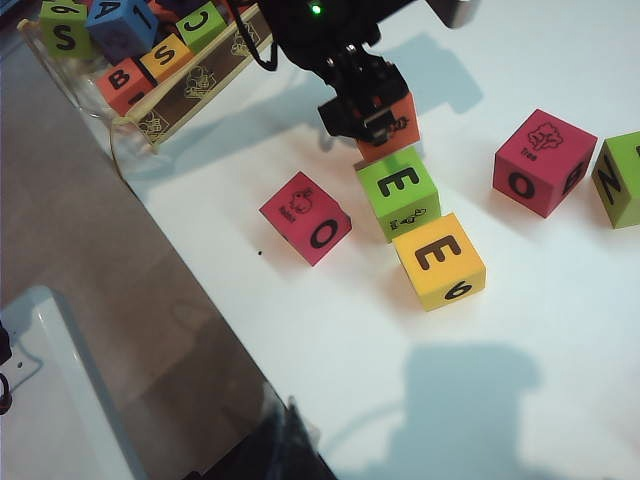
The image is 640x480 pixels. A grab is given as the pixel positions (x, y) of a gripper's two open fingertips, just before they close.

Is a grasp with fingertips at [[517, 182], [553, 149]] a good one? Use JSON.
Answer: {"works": false, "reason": "too_narrow"}

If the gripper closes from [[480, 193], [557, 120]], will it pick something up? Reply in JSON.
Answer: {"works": true}

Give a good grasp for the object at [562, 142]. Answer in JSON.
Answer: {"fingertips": [[502, 135], [587, 202]]}

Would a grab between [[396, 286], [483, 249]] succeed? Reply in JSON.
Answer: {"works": true}

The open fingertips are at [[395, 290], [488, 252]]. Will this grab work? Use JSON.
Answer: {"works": true}

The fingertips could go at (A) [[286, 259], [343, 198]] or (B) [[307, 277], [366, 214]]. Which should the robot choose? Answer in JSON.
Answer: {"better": "A", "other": "slips"}

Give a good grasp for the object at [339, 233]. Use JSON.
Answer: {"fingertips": [[279, 251], [336, 194]]}

